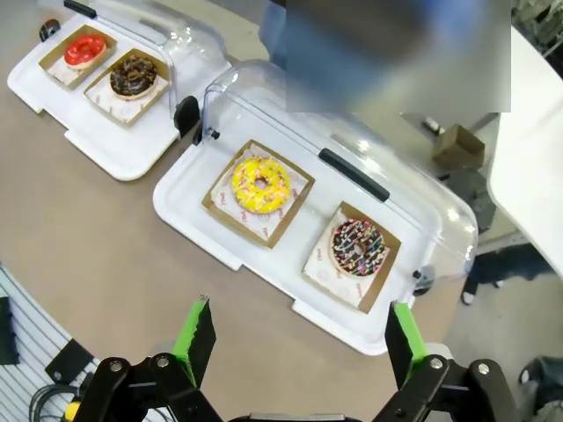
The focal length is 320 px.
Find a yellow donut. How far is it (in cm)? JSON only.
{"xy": [260, 180], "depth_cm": 51.5}
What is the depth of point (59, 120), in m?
0.468
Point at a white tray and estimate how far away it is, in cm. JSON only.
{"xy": [180, 191], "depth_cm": 48.7}
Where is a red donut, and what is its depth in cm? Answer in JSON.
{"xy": [83, 50], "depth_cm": 49.8}
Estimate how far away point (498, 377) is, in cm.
8.2
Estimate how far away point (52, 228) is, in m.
0.435
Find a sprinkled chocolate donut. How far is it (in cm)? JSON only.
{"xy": [356, 243], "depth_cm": 50.5}
